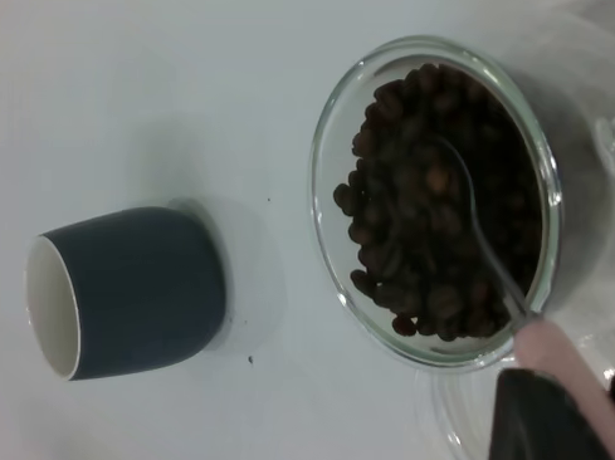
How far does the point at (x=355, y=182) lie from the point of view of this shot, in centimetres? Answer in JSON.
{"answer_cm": 23.0}
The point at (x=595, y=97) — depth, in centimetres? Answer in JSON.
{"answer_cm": 24.3}
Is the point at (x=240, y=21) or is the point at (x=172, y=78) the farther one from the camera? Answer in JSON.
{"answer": "point at (x=172, y=78)"}
